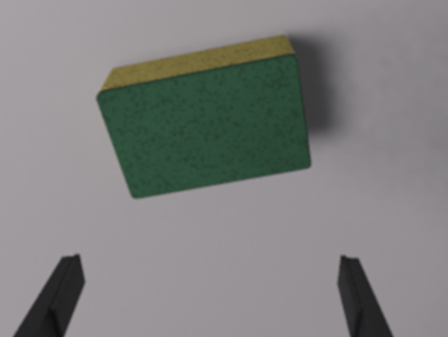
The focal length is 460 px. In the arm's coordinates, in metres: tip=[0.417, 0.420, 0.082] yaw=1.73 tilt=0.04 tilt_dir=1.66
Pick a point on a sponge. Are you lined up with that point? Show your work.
Sponge: pixel (207, 117)
Going straight down, the gripper lands at: (212, 120)
Error right in the image ≈ -0.003 m
Error up in the image ≈ 0.001 m
Image right, in the arm's axes = (cos(yaw), sin(yaw)) = (cos(1.73), sin(1.73)) = (-0.159, 0.987)
Image up, in the arm's axes = (-sin(yaw), cos(yaw)) = (-0.987, -0.159)
Move = error right × image right + error up × image up = -0.003 × (-0.159, 0.987) + 0.001 × (-0.987, -0.159) = (-0.001, -0.003) m
Goal = tip + move = (0.417, 0.420) + (-0.001, -0.003) = (0.416, 0.417) m
Length of the move = √((-0.001)² + (-0.003)²) = 0.003 m
Lined up (within 0.02 m)? 0.003 < 0.02, so yes
